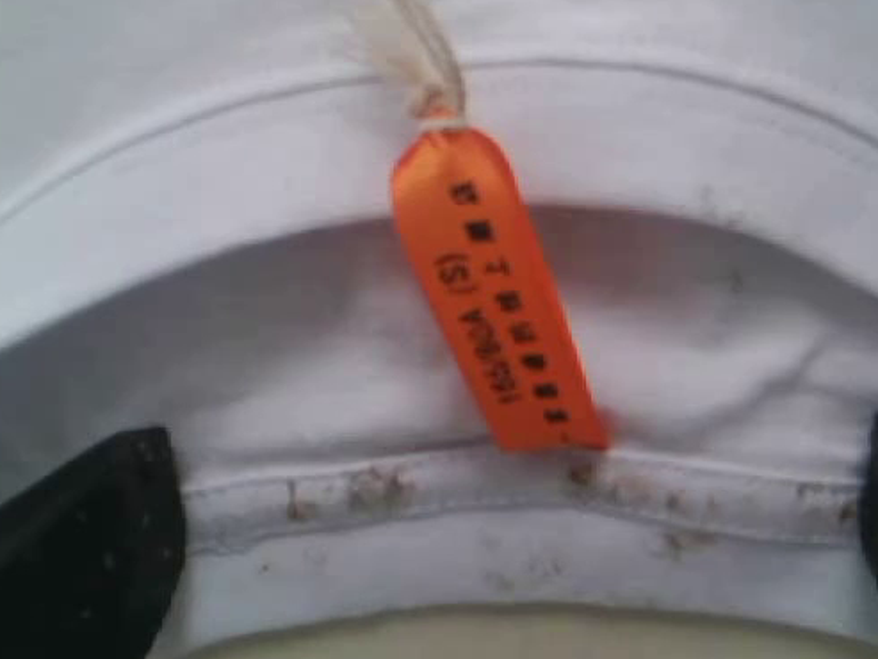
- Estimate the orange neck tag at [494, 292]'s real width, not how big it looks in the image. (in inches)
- About 0.6 in across.
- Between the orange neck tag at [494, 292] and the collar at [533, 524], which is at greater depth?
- Looks like the collar.
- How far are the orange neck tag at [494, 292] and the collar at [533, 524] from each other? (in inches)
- About 1.7 in apart.
